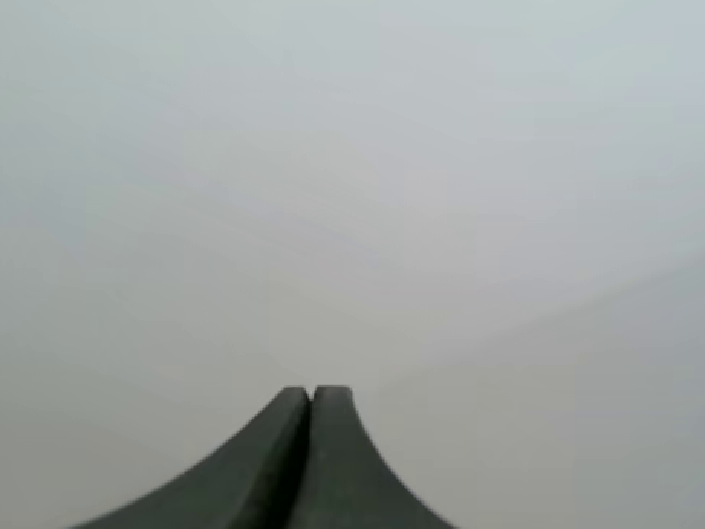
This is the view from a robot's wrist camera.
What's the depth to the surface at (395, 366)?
Roughly 43.3 cm from the viewpoint.
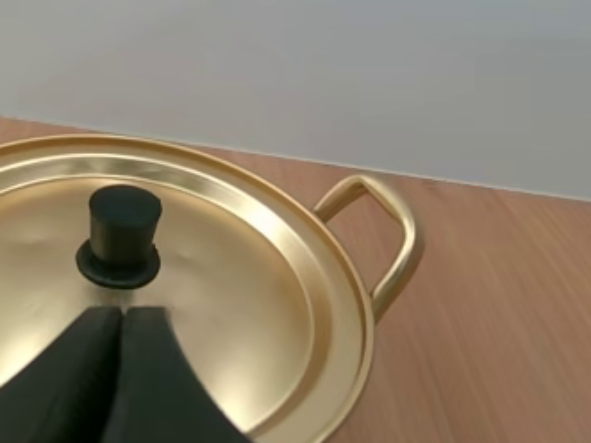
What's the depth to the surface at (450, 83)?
Roughly 43.2 cm from the viewpoint.
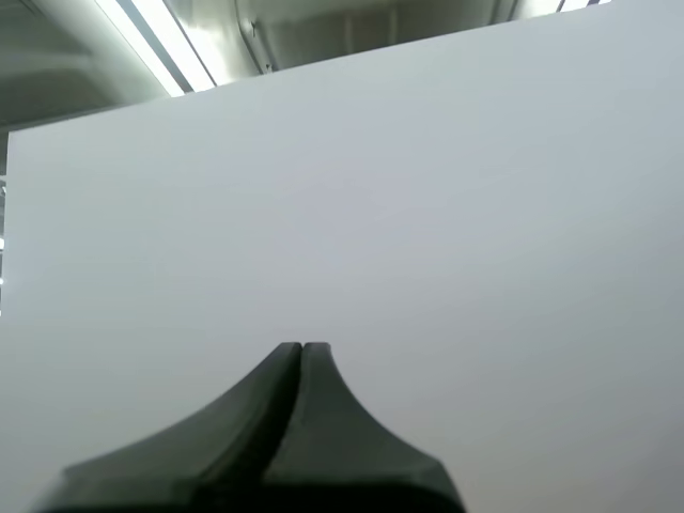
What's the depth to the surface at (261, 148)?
Roughly 53.9 cm from the viewpoint.
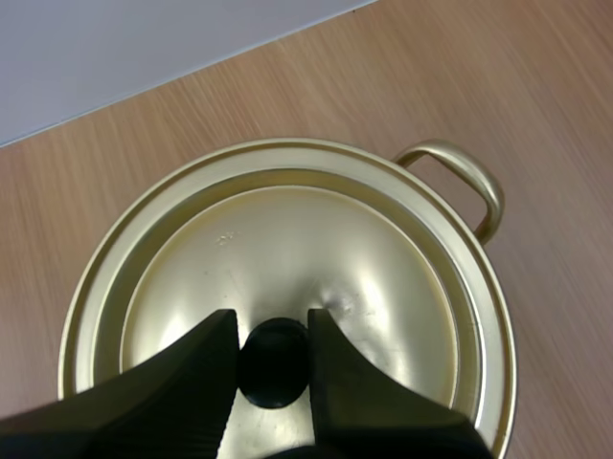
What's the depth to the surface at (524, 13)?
Roughly 26.5 cm from the viewpoint.
